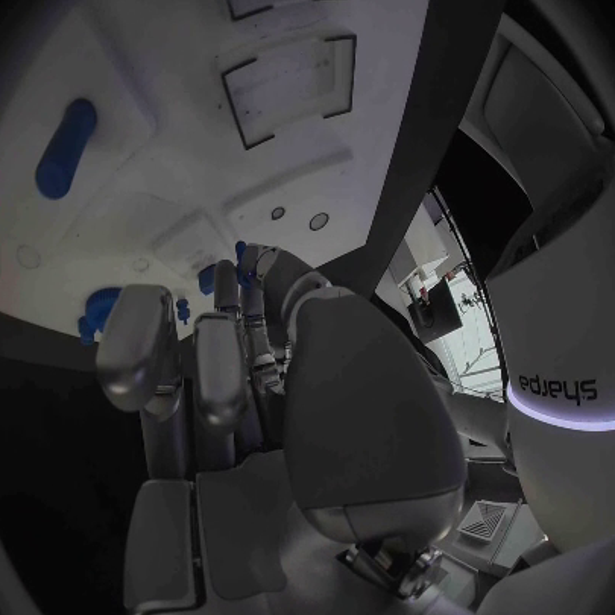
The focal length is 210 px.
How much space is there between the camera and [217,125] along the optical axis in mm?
96

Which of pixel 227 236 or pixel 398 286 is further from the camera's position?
pixel 398 286

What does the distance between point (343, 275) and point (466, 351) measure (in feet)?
13.009

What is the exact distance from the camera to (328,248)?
0.879 ft

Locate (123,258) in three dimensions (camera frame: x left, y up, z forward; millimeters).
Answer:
(146, 34, 123)

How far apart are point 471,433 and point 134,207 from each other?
25.43 inches

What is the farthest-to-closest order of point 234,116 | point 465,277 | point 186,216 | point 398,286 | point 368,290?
point 465,277, point 398,286, point 368,290, point 186,216, point 234,116

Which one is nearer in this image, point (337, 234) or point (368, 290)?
point (337, 234)

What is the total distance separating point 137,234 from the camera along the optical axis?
4.62 inches

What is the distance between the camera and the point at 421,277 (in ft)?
5.088

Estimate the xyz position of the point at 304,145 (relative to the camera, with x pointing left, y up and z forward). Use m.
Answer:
(0.001, 0.094, 0.132)

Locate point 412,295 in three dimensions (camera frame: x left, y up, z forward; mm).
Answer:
(-921, 97, 1679)

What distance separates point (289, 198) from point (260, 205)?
0.025m

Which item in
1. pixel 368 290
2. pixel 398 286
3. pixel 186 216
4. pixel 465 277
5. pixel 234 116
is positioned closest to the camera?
pixel 234 116

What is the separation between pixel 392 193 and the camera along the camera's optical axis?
0.751 feet

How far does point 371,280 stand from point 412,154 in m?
0.323

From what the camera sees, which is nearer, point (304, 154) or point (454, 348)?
point (304, 154)

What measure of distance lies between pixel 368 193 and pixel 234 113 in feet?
0.540

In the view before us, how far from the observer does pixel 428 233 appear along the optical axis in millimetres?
1592

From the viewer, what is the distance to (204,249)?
0.550 feet

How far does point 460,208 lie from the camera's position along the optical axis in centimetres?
99.5

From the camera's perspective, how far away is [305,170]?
0.487 ft

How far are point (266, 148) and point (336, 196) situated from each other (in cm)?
8.6
